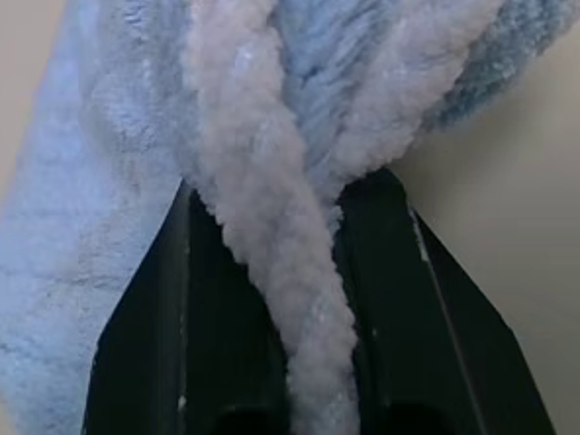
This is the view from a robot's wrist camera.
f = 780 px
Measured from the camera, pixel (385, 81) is 0.068 metres away.
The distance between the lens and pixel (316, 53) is 0.069 metres.
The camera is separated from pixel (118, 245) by 0.108 metres.
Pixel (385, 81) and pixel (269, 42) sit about 0.011 metres from each other.
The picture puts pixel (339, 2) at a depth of 0.069 metres.
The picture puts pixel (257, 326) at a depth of 0.062 metres.
